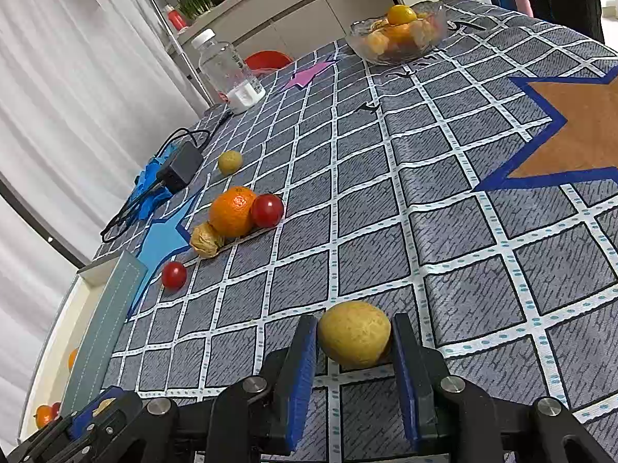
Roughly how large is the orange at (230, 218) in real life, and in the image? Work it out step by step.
Physical size ≈ 3.7 cm
Endpoints: (229, 237), (234, 186)
Size in pixels = √((234 - 229)² + (237 - 186)²) = 51 px
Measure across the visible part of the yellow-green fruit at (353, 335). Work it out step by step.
Physical size ≈ 2.4 cm
Endpoints: (353, 300), (353, 366)
Size in pixels = 366 - 300 = 66 px
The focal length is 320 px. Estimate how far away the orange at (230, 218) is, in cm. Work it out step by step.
Distance from the camera = focal length × physical size / size in pixels = 320 × 3.7 / 51 = 23.2 cm
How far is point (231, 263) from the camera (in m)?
0.21
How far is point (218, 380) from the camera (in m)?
0.15
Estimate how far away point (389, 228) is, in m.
0.17
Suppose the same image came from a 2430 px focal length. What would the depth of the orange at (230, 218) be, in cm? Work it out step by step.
Distance from the camera = focal length × physical size / size in pixels = 2430 × 3.7 / 51 = 176.3 cm
